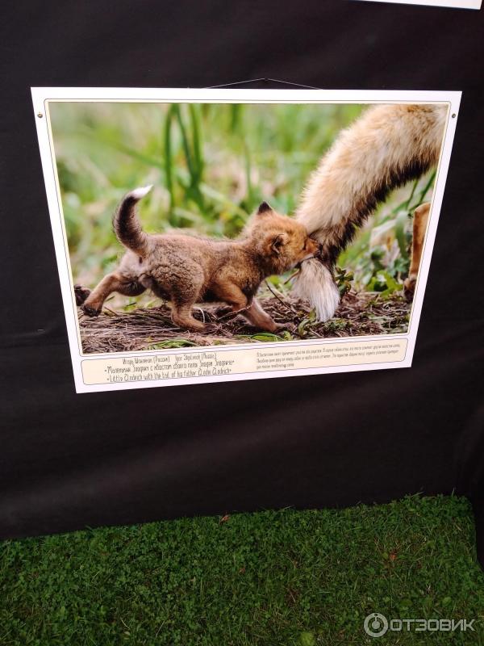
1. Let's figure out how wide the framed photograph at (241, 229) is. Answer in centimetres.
about 82.0 cm
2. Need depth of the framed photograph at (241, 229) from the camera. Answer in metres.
about 1.249 m
